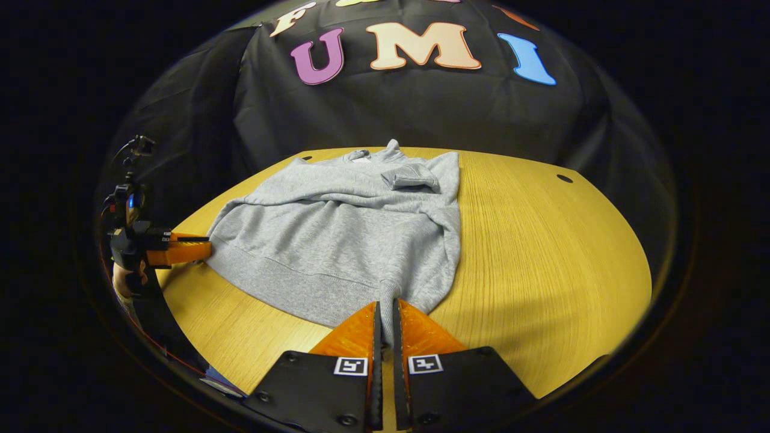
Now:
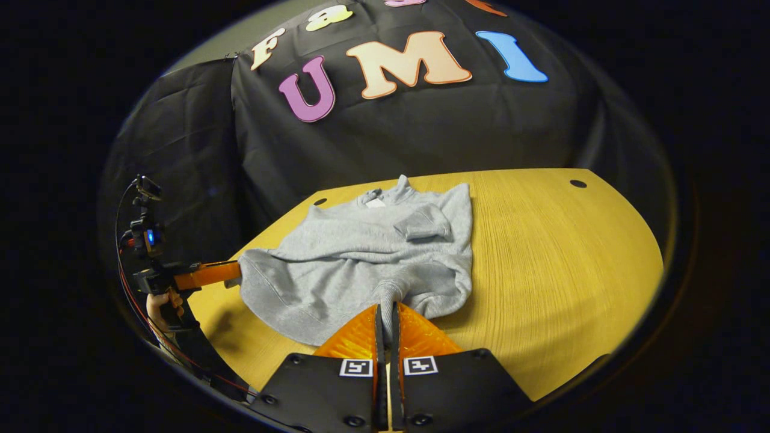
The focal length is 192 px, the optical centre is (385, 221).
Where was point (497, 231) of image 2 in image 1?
[481, 197]
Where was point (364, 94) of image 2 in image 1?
[373, 64]
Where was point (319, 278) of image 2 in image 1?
[294, 217]
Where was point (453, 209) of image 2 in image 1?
[442, 170]
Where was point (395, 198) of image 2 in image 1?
[383, 157]
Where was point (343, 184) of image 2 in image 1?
[331, 147]
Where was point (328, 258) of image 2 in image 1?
[307, 200]
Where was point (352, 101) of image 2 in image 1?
[358, 70]
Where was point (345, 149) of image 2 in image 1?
[340, 113]
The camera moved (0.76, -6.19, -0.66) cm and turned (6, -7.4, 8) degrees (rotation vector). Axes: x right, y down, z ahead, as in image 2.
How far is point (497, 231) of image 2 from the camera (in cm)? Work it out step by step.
Match in image 1: (481, 197)
Lens distortion: too large to triangulate
Estimated depth ≈ 28.7 cm
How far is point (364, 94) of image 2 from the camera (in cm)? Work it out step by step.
Match in image 1: (373, 64)
Lens distortion: too large to triangulate
Estimated depth ≈ 51.8 cm
